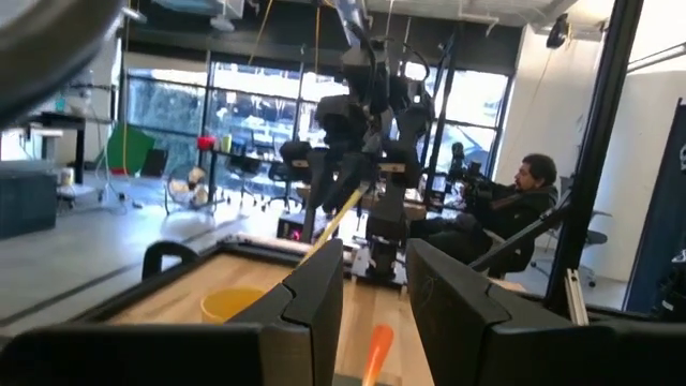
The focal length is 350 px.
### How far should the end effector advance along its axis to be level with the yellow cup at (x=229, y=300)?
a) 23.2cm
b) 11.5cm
a)

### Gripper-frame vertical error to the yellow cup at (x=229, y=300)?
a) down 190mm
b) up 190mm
a)

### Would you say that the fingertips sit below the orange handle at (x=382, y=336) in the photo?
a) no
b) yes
a)

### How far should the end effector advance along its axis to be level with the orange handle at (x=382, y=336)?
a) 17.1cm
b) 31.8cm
a)

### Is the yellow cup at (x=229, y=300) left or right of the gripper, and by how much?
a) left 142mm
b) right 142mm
a)

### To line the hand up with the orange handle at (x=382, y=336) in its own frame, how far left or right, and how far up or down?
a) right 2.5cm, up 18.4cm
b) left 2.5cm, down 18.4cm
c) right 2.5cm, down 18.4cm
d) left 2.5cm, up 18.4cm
c)

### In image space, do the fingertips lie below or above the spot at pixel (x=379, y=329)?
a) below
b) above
b)

